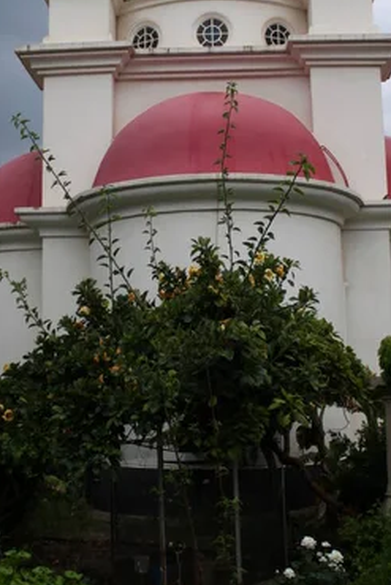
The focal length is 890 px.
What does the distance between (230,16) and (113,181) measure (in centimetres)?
498

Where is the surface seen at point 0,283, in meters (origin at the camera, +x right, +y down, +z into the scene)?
(-3.30, -0.15, 15.21)

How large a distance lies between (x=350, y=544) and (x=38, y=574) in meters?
3.86

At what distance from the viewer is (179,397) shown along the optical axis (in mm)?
6434

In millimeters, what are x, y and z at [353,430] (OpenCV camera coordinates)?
(2363, 2067, 13288)

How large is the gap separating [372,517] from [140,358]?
2.53 m

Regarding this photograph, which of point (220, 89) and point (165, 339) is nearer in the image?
point (165, 339)

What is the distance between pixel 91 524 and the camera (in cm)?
1019

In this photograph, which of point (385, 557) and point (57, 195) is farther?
point (57, 195)

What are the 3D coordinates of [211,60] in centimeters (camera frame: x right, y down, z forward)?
(26, -381, 1472)

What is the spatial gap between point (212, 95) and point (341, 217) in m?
2.52

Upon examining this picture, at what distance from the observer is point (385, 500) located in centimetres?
859

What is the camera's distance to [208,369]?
624 cm

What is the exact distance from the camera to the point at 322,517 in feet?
31.9

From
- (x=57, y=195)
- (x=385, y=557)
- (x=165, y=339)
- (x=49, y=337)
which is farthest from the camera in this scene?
(x=57, y=195)

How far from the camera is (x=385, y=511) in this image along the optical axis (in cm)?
810

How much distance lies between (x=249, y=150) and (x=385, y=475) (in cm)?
456

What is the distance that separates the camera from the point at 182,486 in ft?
20.6

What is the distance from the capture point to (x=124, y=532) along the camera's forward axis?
9.24 meters

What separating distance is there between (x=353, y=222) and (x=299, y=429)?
4.39 meters

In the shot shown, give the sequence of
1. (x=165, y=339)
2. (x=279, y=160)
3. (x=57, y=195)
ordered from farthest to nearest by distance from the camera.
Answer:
(x=57, y=195) → (x=279, y=160) → (x=165, y=339)

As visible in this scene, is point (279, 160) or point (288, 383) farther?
point (279, 160)

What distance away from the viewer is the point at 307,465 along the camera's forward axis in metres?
10.9
